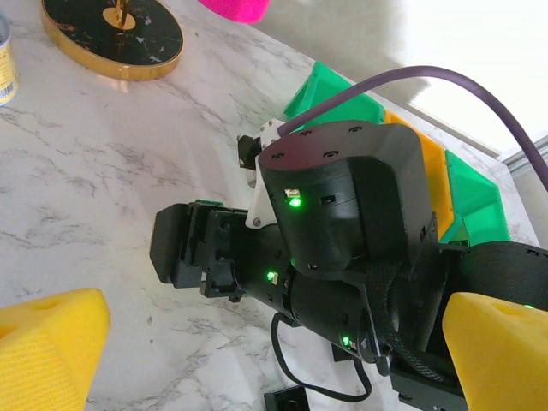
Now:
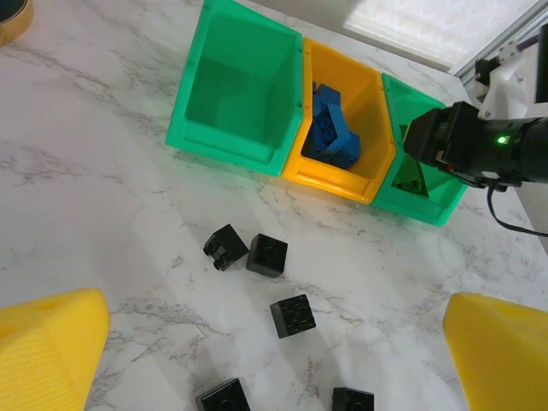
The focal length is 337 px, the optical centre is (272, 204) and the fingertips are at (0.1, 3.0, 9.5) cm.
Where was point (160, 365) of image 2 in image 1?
[238, 358]
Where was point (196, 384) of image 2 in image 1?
[264, 383]
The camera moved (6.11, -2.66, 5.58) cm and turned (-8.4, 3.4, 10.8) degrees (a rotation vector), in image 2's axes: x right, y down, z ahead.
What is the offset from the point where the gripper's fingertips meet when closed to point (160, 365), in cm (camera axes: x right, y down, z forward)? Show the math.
Match in image 1: (238, 358)
Lens distortion: small
With the camera's turn undone = (238, 358) rotated by (8.4, -3.4, -10.8) degrees = (244, 308)
Disparity in x = 244 - 160 = 84 px
Pixels from centre = 244 - 272 = -28 px
Depth = (focal length × move right - pixels from centre × move ahead) / disparity = (337 × 6.11 - (-28) × 5.58) / 84 = (2059.07 - (-156.24)) / 84 = 2215.31 / 84 = 26.4 cm
Right of the camera ≈ -8.9 cm
Down from the camera ≈ 12.8 cm
From the fingertips = (right, down, depth) - fingertips = (-8.9, 12.8, 26.4) - (0.1, 3.0, 9.5) = (-9.0, 9.8, 16.9) cm
If I closed now, would that point be between the fingertips? no
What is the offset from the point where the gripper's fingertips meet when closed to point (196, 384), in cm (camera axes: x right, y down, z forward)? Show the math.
Match in image 1: (264, 383)
Lens distortion: small
With the camera's turn undone = (264, 383) rotated by (8.4, -3.4, -10.8) degrees = (272, 324)
Disparity in x = 272 - 196 = 76 px
Pixels from centre = 272 - 272 = 0 px
Depth = (focal length × move right - pixels from centre × move ahead) / disparity = (337 × 6.11 - 0 × 5.58) / 76 = (2059.07 - 0) / 76 = 2059.07 / 76 = 27.1 cm
Right of the camera ≈ -6.2 cm
Down from the camera ≈ 14.7 cm
From the fingertips = (right, down, depth) - fingertips = (-6.2, 14.7, 27.1) - (0.1, 3.0, 9.5) = (-6.3, 11.7, 17.6) cm
If I closed now, would that point be between the fingertips? no
